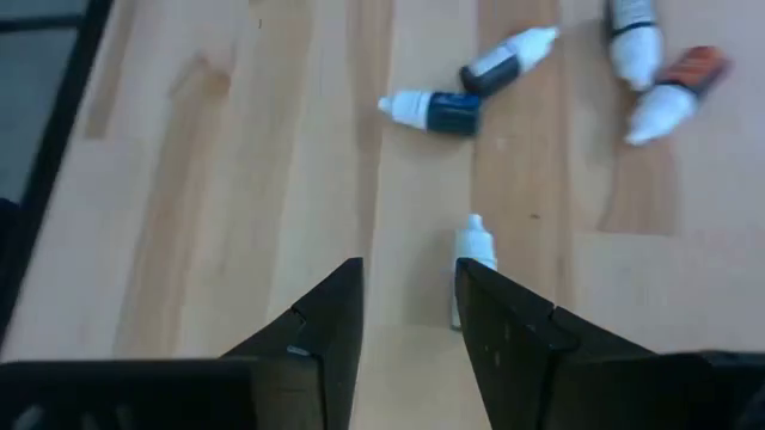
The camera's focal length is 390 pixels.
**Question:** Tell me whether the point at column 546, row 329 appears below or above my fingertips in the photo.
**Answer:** In the photo, the point at column 546, row 329 is below the fingertips.

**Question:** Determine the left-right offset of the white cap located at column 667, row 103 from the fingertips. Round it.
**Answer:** About 0.11m right, I think.

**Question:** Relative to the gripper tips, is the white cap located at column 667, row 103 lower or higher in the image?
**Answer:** The white cap located at column 667, row 103 is higher in the image.

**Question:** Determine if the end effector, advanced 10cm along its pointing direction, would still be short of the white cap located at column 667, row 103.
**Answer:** Nope.

